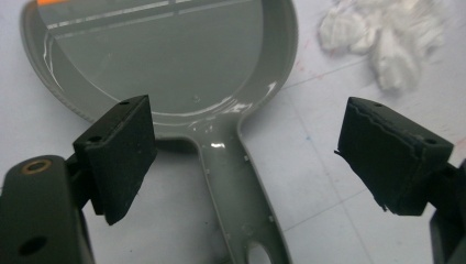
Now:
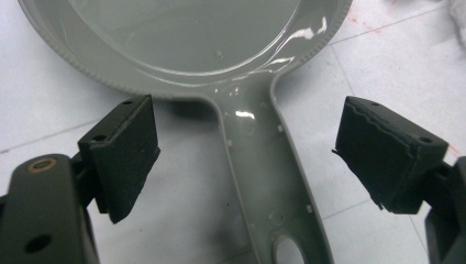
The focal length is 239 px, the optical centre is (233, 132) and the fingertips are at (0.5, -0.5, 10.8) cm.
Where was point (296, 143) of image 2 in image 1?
[259, 169]
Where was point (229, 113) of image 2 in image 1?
[206, 146]
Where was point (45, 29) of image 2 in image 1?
[49, 81]
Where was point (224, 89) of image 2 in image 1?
[201, 127]
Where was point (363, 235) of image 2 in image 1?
[317, 242]
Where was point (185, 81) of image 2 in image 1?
[167, 122]
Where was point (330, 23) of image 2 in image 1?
[283, 70]
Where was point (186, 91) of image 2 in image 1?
[168, 130]
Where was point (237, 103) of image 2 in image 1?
[212, 138]
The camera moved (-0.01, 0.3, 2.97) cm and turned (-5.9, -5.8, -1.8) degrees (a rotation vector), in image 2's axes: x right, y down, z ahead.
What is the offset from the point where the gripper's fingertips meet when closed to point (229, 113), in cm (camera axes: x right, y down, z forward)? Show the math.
In image 1: (206, 146)
Lens distortion: small
Without the rotation = (206, 146) rotated by (5.9, 5.8, 1.8) degrees = (230, 121)
Parallax in y = 121 - 113 = 8 px, too small to triangulate
Estimated depth: about 10.1 cm
Right of the camera = (x - centre x) * depth / focal length = (229 - 233) * 10.1 / 239 = -0.2 cm
Down from the camera = (y - centre y) * depth / focal length = (113 - 132) * 10.1 / 239 = -0.8 cm
Offset = (right, down, depth) - fingertips = (-0.2, -0.8, 10.1) - (0.5, -0.5, 10.8) = (-0.7, -0.3, -0.7) cm
Between the fingers? yes
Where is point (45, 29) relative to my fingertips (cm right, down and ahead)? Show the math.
In image 1: (49, 81)
Lens distortion: small
Without the rotation = (49, 81) rotated by (5.9, 5.8, 1.8) degrees = (82, 54)
Parallax in x = 82 - 45 = 37 px
Pixels from centre = 82 - 233 = -151 px
Depth = (focal length * move right - pixels from centre * move ahead) / parallax = (239 * (-0.01) - (-151) * 2.97) / 37 = (-2.39 - (-448.47)) / 37 = 446.08 / 37 = 12.1 cm
Right of the camera = (x - centre x) * depth / focal length = (45 - 233) * 12.1 / 239 = -9.5 cm
Down from the camera = (y - centre y) * depth / focal length = (29 - 132) * 12.1 / 239 = -5.2 cm
Offset = (right, down, depth) - fingertips = (-9.5, -5.2, 12.1) - (0.5, -0.5, 10.8) = (-10.0, -4.7, 1.3) cm
Between the fingers? no
